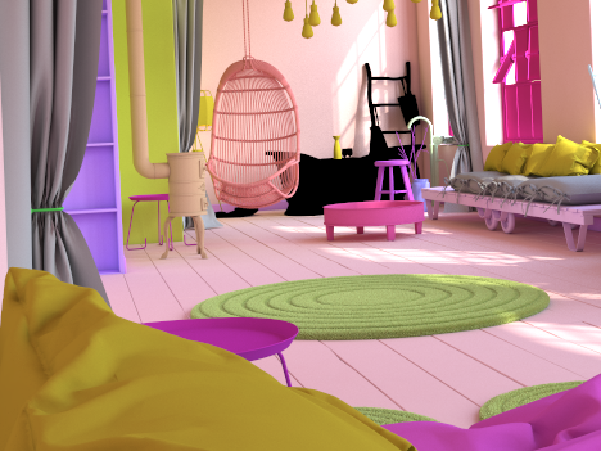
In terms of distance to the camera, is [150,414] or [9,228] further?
[9,228]

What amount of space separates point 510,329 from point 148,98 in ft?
18.9

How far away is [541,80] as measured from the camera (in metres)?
10.5

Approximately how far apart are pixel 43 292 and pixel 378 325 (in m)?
4.15

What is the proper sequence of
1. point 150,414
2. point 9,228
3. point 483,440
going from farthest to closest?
1. point 9,228
2. point 483,440
3. point 150,414

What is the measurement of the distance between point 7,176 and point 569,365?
7.55 ft

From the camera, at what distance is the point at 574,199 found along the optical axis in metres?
8.35

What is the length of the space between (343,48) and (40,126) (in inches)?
417

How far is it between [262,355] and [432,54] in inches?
445

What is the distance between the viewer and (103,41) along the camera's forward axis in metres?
8.26

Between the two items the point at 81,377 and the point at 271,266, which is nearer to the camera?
the point at 81,377

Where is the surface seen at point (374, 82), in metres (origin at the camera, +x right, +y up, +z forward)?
(0.92, 1.77, 14.04)

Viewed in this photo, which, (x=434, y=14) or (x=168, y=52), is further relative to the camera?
(x=168, y=52)

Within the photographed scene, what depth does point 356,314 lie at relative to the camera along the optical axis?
18.5ft

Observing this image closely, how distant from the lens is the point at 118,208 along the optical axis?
815 cm

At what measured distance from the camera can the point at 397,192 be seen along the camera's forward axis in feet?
39.5

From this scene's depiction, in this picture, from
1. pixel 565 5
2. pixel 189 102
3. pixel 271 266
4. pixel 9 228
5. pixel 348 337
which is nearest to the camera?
pixel 9 228

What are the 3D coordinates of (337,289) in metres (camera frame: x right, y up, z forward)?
(0.21, -0.36, 6.48)

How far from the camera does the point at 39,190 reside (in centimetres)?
357

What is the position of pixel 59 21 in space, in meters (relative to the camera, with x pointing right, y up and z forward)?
(-0.75, 0.64, 3.54)

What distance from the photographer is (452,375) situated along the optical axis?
440cm

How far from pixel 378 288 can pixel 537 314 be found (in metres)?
1.10

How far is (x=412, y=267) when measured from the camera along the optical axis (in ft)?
25.3
